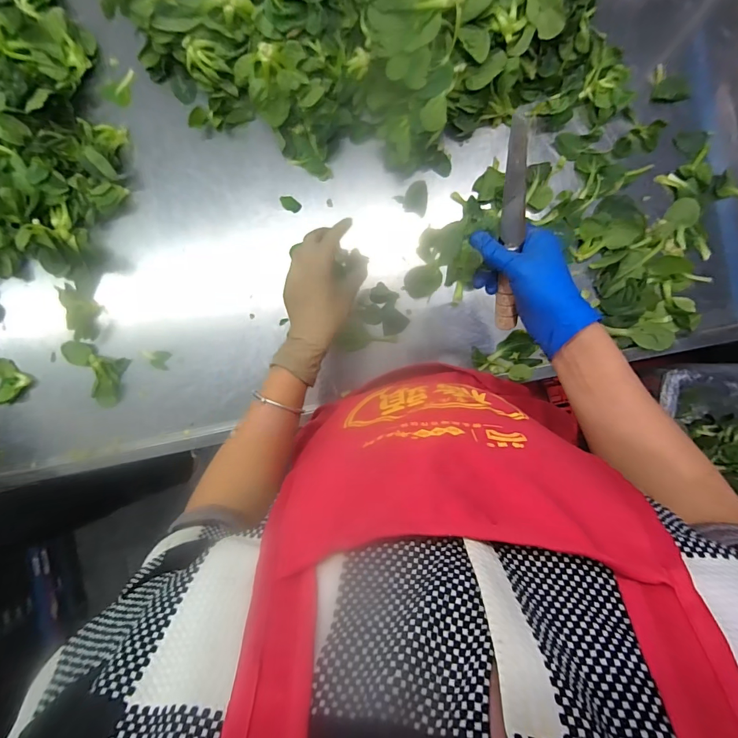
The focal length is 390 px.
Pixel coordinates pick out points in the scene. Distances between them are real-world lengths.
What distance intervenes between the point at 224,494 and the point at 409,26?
55.1 centimetres

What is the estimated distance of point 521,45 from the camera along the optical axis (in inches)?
18.70

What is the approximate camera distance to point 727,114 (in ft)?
2.009

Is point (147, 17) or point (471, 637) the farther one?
point (147, 17)

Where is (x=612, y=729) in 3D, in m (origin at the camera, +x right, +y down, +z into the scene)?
(0.086, 0.127, 0.139)

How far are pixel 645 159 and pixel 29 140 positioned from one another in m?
0.824

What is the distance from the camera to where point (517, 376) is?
54.8cm

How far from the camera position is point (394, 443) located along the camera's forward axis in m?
0.267

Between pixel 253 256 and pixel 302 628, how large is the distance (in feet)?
1.680

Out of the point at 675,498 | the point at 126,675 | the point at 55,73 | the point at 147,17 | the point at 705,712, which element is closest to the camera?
the point at 705,712

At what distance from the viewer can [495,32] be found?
480mm

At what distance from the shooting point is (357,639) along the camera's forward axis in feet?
0.532

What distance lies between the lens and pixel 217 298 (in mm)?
583

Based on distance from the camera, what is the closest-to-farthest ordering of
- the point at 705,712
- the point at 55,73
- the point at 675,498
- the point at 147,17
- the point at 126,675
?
the point at 705,712
the point at 126,675
the point at 675,498
the point at 147,17
the point at 55,73

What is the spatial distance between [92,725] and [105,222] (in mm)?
633

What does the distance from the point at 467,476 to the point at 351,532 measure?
7.3cm

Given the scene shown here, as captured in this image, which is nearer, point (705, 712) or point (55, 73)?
point (705, 712)

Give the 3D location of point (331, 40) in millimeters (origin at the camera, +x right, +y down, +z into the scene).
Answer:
(-48, -413, 496)

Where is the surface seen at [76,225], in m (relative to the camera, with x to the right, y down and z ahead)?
(-0.425, -0.208, 0.572)

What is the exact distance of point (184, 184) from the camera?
0.581 meters

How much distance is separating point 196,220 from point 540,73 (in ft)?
1.701

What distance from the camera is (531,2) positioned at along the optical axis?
1.513 ft

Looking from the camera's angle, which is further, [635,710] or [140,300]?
[140,300]
